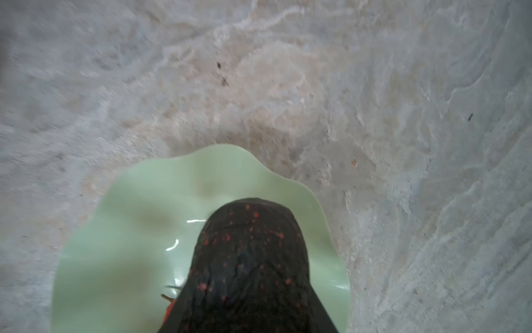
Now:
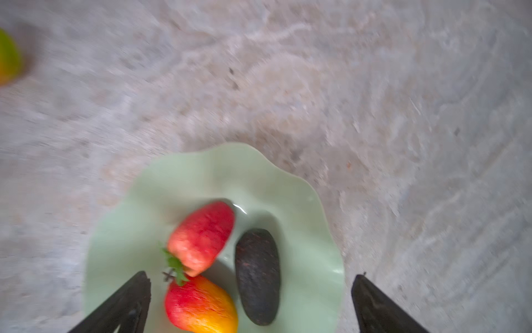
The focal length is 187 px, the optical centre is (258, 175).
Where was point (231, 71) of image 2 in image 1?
[218, 65]
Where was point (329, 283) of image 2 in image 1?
[339, 296]
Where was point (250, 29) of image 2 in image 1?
[237, 17]
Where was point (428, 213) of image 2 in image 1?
[442, 208]
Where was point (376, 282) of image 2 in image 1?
[389, 287]
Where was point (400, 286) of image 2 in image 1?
[415, 289]
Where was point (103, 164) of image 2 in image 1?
[82, 178]
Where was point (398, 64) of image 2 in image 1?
[403, 46]
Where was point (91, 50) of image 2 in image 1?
[60, 51]
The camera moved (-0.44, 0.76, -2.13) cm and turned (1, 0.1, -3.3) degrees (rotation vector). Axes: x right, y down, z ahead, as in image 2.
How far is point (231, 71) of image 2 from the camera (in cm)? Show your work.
In image 1: (218, 65)
Lens distortion: small, but non-square pixels can throw off triangulation
Depth ≈ 23.3 cm
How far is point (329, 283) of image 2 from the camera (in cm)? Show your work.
In image 1: (339, 296)
Lens distortion: small, but non-square pixels can throw off triangulation
Depth ≈ 18.6 cm
